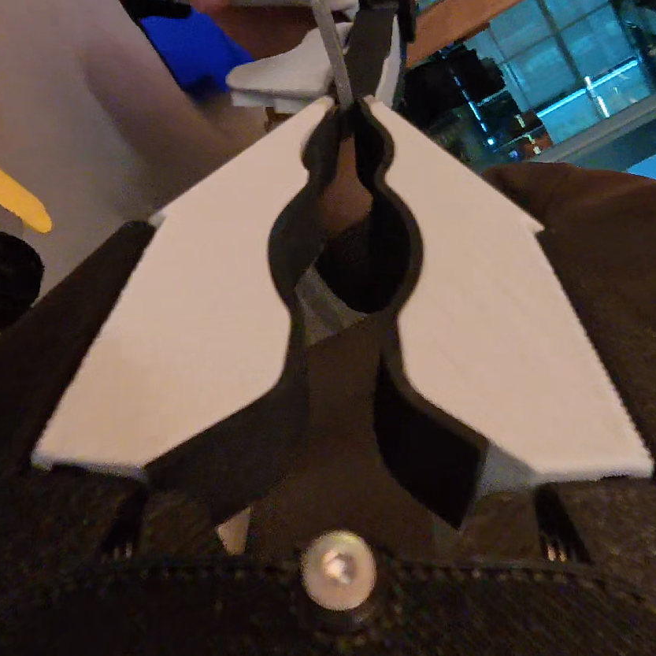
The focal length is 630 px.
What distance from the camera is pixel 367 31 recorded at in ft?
0.678

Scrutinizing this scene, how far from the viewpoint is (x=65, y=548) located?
0.065 meters

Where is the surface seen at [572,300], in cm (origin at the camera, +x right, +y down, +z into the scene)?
(3.3, -0.5, 8.4)

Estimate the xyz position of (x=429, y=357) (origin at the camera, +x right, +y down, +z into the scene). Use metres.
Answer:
(0.013, 0.002, 0.078)

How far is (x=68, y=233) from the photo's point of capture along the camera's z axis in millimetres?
286

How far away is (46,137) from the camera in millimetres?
295

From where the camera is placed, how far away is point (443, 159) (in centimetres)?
10.6

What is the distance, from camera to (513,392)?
2.94 inches

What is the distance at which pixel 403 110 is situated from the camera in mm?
3879

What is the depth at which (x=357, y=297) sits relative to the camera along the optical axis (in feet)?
1.523

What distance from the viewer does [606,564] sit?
6.2 cm
